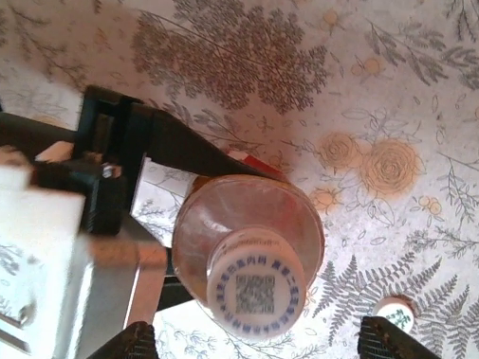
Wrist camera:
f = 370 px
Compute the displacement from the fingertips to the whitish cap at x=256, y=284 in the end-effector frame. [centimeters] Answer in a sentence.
The whitish cap at x=256, y=284 is 0.0 cm to the left, 0.4 cm up and 1.7 cm forward.
